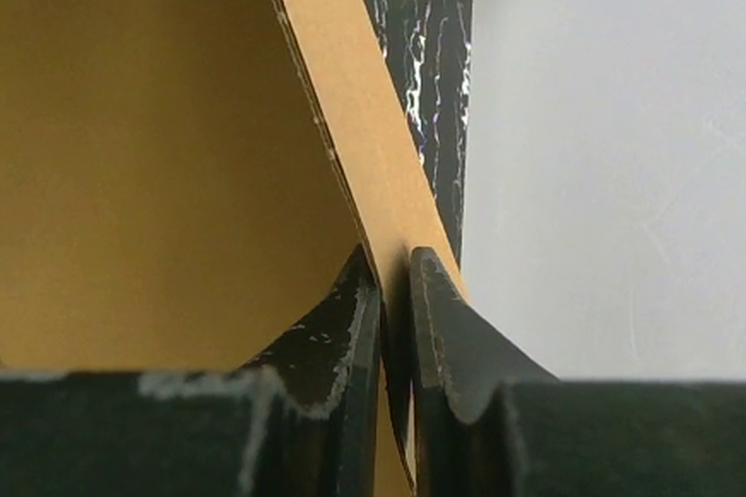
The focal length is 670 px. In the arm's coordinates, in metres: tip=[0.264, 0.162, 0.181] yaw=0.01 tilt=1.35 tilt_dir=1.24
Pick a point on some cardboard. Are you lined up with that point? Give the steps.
Cardboard: at (129, 141)
Spot straight below the gripper: (137, 292)
Gap right in the picture: about -0.019 m
Gap up in the picture: about 0.039 m
Picture right, in the arm's axes = (cos(yaw), sin(yaw)) = (cos(0.01), sin(0.01)) = (1.000, 0.010)
Picture up, in the arm's axes = (-sin(yaw), cos(yaw)) = (-0.010, 1.000)
Move = gap right * picture right + gap up * picture up = -0.019 * (1.000, 0.010) + 0.039 * (-0.010, 1.000) = (-0.019, 0.039) m
New position = tip + move = (0.264, 0.162) + (-0.019, 0.039) = (0.245, 0.201) m
Length of the move = sqrt((-0.019)^2 + 0.039^2) = 0.043 m
Lined up (within 0.02 m)? 0.043 >= 0.02, so no
